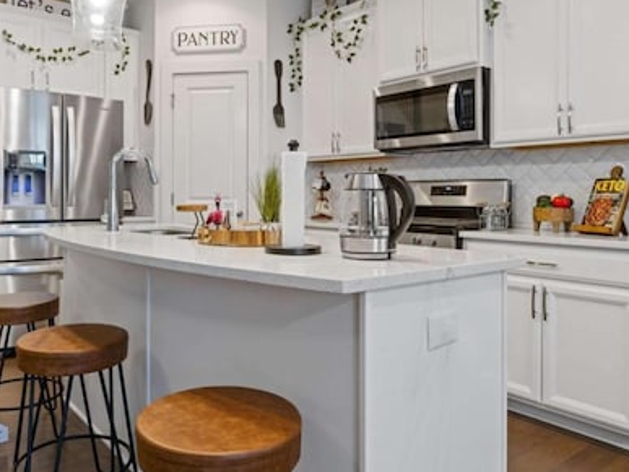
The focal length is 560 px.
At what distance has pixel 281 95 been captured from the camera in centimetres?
448

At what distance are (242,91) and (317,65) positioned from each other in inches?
24.8

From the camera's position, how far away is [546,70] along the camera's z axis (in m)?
3.08

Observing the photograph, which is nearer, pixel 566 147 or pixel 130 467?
pixel 130 467

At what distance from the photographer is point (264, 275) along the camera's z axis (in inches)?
53.6

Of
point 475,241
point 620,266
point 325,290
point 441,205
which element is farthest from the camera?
point 441,205

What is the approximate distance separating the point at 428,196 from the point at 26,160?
2.84 m

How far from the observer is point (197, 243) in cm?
214

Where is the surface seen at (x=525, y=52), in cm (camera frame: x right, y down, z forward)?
(114, -101, 315)

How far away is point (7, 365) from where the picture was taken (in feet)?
11.7

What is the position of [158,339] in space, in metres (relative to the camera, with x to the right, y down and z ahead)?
(-0.57, 0.37, 2.01)

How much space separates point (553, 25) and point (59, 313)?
119 inches

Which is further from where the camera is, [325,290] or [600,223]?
[600,223]

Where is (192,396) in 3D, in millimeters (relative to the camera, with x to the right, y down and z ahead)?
(-315, 408, 1431)

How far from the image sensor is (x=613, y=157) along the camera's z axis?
124 inches

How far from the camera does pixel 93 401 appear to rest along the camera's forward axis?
256 centimetres

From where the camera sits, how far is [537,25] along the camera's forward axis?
122 inches

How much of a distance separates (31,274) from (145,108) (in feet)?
5.38

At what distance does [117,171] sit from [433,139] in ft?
6.35

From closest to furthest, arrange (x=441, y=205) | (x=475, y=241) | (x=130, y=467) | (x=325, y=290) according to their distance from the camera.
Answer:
(x=325, y=290) → (x=130, y=467) → (x=475, y=241) → (x=441, y=205)

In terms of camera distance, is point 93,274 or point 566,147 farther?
point 566,147

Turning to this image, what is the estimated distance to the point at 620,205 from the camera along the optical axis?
2.94 m

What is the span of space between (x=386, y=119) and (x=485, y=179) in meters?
0.74
